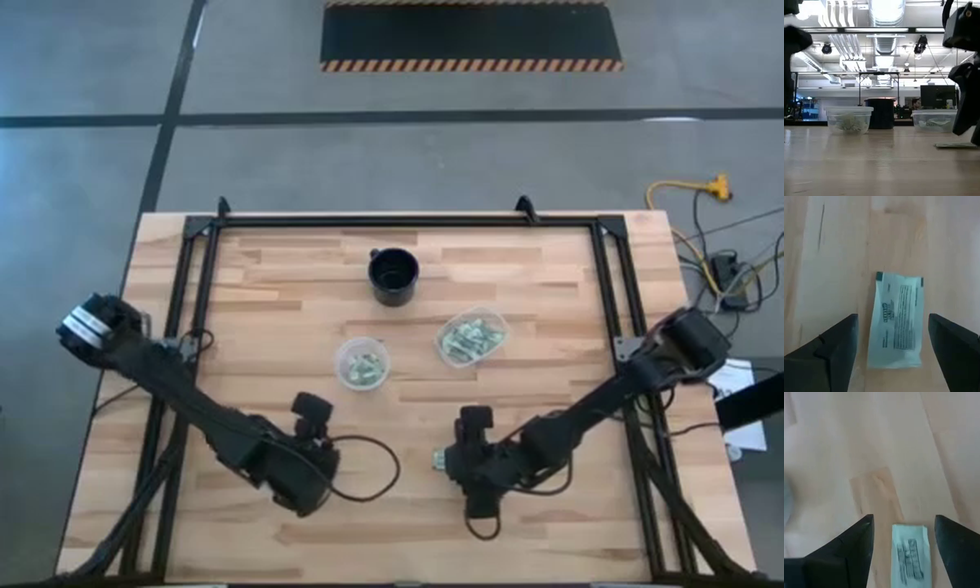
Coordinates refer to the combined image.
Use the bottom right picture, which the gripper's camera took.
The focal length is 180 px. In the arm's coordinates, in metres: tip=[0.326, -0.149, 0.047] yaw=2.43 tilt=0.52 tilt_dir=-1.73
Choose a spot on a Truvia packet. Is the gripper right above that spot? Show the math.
Truvia packet: at (911, 555)
Where the gripper would land: (915, 518)
Gap right in the picture ≈ -0.005 m
Gap up in the picture ≈ -0.032 m
Picture right, in the arm's axes = (cos(yaw), sin(yaw)) = (cos(2.43), sin(2.43)) = (-0.757, 0.653)
Picture up, in the arm's axes = (-sin(yaw), cos(yaw)) = (-0.653, -0.757)
Move = gap right * picture right + gap up * picture up = -0.005 * (-0.757, 0.653) + (-0.032) * (-0.653, -0.757) = (0.025, 0.021) m
New position = tip + move = (0.326, -0.149) + (0.025, 0.021) = (0.351, -0.128) m
Distance to move = sqrt(0.025^2 + 0.021^2) = 0.033 m
Lined up (within 0.02 m)? 0.033 >= 0.02, so no
